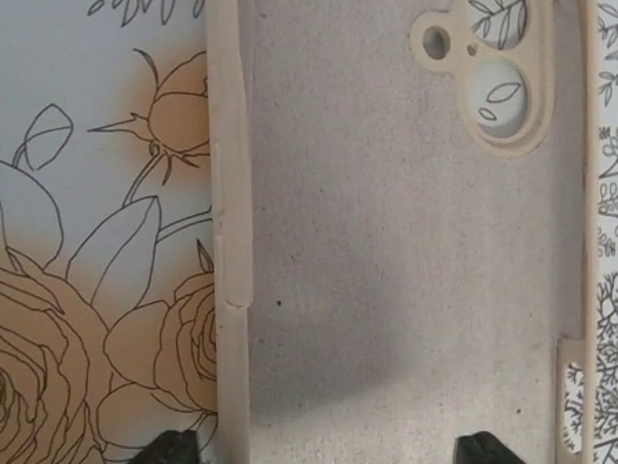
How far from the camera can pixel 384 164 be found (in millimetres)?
114

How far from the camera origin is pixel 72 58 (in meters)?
0.092

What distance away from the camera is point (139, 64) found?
3.79 inches

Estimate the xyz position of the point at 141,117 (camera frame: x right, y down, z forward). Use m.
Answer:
(-0.027, -0.018, 0.097)

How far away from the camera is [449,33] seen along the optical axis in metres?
0.118

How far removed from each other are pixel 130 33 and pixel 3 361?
0.054 meters

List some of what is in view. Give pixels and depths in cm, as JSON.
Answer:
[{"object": "beige phone case", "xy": [395, 265], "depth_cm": 11.6}]

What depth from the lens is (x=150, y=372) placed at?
9.9 centimetres

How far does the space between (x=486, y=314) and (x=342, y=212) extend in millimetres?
40

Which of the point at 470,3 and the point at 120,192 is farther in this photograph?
the point at 470,3

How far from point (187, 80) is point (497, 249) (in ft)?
0.233

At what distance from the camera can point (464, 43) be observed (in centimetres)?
12.0

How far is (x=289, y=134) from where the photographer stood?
0.106m

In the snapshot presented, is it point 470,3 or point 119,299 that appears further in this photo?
point 470,3

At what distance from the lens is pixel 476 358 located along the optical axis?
0.124 meters

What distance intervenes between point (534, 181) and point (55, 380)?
0.101 meters

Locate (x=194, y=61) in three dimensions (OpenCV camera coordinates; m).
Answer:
(-0.019, -0.028, 0.099)
